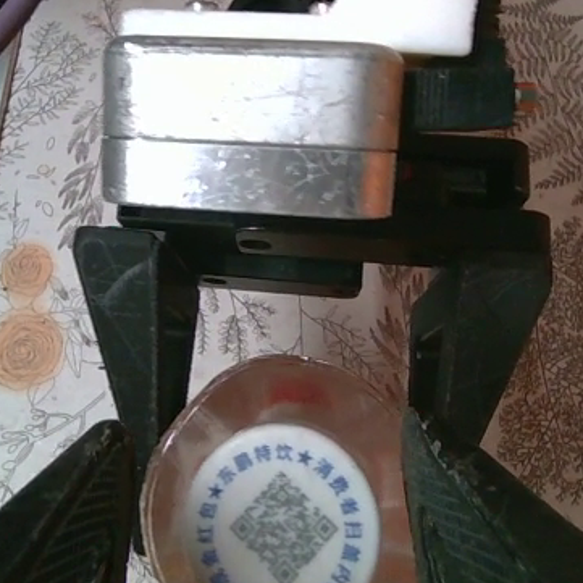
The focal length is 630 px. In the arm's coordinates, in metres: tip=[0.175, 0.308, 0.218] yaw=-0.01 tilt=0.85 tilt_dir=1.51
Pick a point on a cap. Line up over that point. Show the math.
Cap: at (278, 528)
Going straight down, the gripper lands at: (269, 445)
Offset right in the image ≈ 0.001 m
Offset up in the image ≈ -0.011 m
Image right, in the arm's axes = (cos(yaw), sin(yaw)) = (cos(-0.01), sin(-0.01)) = (1.000, -0.010)
Image up, in the arm's axes = (-sin(yaw), cos(yaw)) = (0.010, 1.000)
Move = offset right × image right + offset up × image up = 0.001 × (1.000, -0.010) + (-0.011) × (0.010, 1.000) = (0.001, -0.011) m
New position = tip + move = (0.175, 0.308) + (0.001, -0.011) = (0.176, 0.297) m
Length of the move = √(0.001² + (-0.011)²) = 0.011 m
Lined up to begin with (within 0.02 m)? 0.011 < 0.02, so yes
